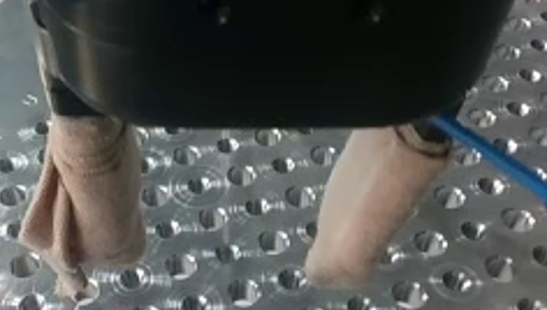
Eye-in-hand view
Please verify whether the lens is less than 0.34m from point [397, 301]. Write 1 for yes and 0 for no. 1
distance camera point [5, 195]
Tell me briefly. That's 0.214m.
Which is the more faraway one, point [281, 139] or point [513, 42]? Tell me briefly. I'd go with point [513, 42].
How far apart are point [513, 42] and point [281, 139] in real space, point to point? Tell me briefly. Just about 0.103m.
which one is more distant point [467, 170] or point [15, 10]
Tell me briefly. Probably point [15, 10].
